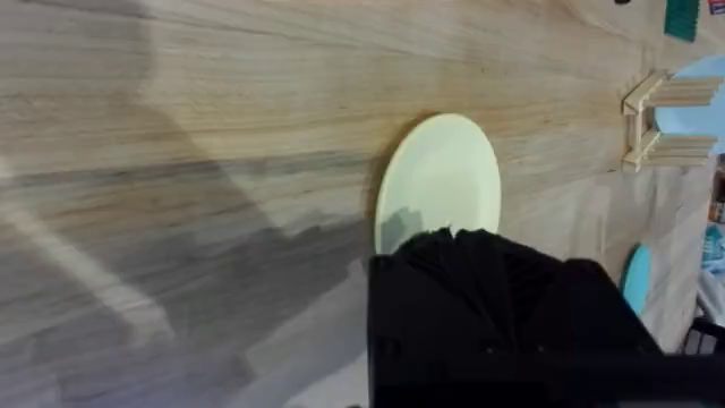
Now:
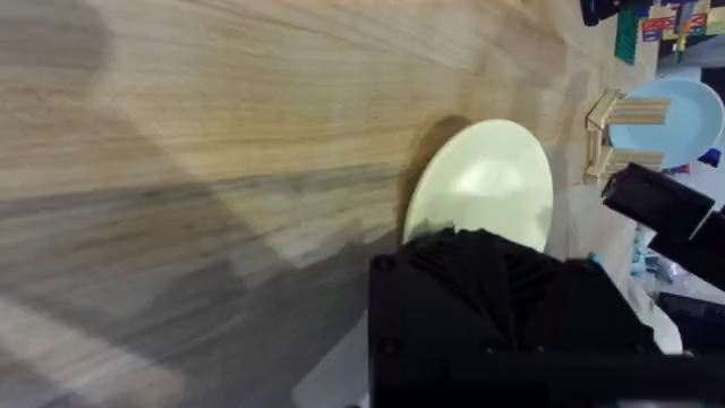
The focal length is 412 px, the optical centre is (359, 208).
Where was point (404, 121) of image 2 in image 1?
[376, 111]
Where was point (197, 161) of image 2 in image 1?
[161, 148]
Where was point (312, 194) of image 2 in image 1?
[274, 176]
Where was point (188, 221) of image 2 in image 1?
[154, 197]
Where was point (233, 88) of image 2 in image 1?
[192, 87]
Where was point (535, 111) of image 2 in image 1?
[546, 97]
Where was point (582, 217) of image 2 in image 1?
[620, 205]
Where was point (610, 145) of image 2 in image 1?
[656, 130]
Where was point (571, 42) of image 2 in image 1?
[596, 23]
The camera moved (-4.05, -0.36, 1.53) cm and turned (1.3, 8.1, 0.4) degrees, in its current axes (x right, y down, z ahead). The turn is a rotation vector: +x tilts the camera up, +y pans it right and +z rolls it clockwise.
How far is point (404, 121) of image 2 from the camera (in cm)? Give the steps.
Match in image 1: (376, 111)
Lens distortion: small
Without the rotation = (376, 111) rotated by (-1.3, -8.1, -0.4) degrees = (317, 121)
Shift in x = 317 - 404 = -87 px
Pixels from centre = 317 - 359 = -42 px
Depth = (focal length · move right - pixels from centre · move ahead) / shift = (412 · (-4.05) - (-42) · 1.53) / (-87) = (-1668.6 - (-64.26)) / (-87) = -1604.34 / (-87) = 18.4 cm
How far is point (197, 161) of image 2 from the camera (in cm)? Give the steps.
Match in image 1: (161, 148)
Lens distortion: small
Without the rotation = (161, 148) rotated by (-1.3, -8.1, -0.4) degrees = (84, 155)
Shift in x = 84 - 197 = -113 px
Pixels from centre = 84 - 359 = -275 px
Depth = (focal length · move right - pixels from centre · move ahead) / shift = (412 · (-4.05) - (-275) · 1.53) / (-113) = (-1668.6 - (-420.75)) / (-113) = -1247.85 / (-113) = 11.0 cm
